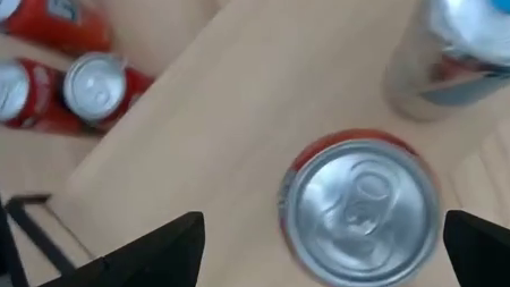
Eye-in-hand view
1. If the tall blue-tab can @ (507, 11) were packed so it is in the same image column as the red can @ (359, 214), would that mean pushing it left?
yes
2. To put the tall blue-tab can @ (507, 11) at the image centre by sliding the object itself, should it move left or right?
left
